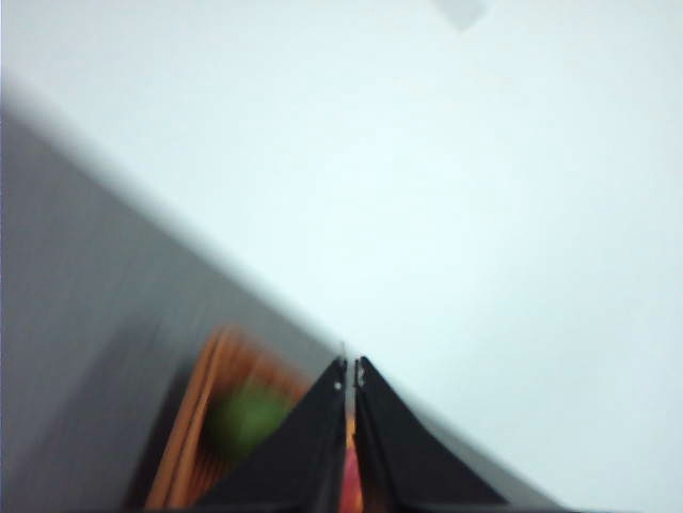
Straight-line distance, the surface at [223, 103] to the surface at [472, 164]? No need to be exact.
about 370 millimeters
which one is more distant the surface at [472, 164] or the surface at [348, 454]
the surface at [472, 164]
Find the real distance, not the image one, between the surface at [348, 454] and the surface at [296, 60]. No need to be exact.
about 511 millimeters
The surface at [141, 332] and the surface at [207, 66]: distance? No need to be exact.
about 395 millimeters
